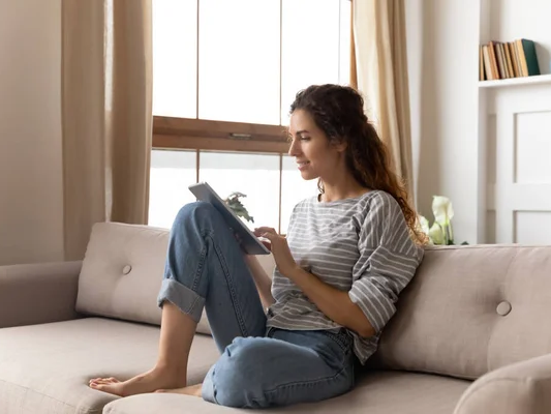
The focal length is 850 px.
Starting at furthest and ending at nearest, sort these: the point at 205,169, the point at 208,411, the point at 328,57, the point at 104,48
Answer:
the point at 328,57, the point at 205,169, the point at 104,48, the point at 208,411

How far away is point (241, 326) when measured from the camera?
1995 mm

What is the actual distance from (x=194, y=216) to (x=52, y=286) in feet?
3.25

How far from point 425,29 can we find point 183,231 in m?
3.14

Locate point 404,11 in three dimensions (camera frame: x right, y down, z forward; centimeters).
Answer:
(69, -105, 457)

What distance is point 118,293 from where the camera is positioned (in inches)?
106

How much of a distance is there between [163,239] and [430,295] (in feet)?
3.40

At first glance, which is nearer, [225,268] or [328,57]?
[225,268]

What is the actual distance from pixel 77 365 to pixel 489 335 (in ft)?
3.15

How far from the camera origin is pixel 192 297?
1.96 meters

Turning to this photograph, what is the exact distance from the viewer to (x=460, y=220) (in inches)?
181

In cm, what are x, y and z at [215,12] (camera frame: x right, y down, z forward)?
(-28, -90, 394)

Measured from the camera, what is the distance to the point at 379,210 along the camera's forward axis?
78.4 inches

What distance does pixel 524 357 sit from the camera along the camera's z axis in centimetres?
175

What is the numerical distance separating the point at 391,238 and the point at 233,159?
212cm

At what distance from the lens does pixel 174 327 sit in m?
1.96

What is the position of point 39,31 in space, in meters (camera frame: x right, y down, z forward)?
(-0.90, -0.67, 3.25)

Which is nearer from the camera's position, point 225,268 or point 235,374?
point 235,374

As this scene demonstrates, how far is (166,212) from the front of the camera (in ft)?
12.3

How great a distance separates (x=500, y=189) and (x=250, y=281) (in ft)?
9.11

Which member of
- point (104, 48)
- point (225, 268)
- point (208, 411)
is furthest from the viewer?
point (104, 48)

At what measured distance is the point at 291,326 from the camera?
1.97 m
